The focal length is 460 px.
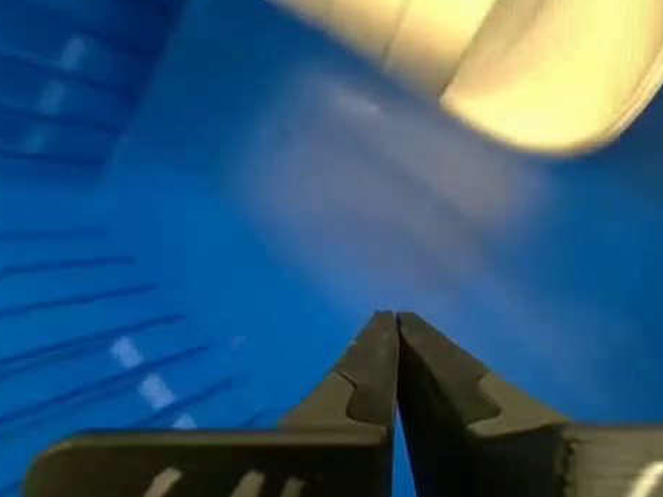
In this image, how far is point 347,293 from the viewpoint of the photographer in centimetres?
24.1

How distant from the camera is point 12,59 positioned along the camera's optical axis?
20.0 centimetres

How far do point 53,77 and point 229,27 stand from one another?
0.09 meters

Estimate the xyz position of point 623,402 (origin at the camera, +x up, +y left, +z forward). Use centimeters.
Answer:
(-6.6, -12.5, 19.1)

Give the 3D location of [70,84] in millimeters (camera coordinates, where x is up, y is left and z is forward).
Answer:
(78, 124, 225)

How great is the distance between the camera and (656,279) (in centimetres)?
18.3

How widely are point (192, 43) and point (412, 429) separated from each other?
0.771 ft

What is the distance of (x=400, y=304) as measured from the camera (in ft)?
0.75

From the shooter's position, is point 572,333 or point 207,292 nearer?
point 572,333

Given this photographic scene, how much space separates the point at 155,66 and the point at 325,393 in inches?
9.51

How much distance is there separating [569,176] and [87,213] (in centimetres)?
24.9

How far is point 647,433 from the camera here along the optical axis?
0.03 metres

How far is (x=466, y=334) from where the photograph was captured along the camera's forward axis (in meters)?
0.22

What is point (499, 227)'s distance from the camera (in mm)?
206

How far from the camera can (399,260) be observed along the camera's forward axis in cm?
22.8

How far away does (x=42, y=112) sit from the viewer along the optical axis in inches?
8.76

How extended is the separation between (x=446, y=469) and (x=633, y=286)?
0.539 ft

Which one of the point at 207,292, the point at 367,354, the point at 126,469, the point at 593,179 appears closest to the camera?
the point at 126,469

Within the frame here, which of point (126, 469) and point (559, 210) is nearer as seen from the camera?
point (126, 469)

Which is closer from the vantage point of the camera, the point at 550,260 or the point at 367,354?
the point at 367,354

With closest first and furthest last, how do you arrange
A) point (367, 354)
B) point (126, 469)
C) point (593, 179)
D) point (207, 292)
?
point (126, 469) → point (367, 354) → point (593, 179) → point (207, 292)

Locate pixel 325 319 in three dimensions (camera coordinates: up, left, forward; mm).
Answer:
(-38, 3, 247)

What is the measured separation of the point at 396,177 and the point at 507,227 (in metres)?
0.06
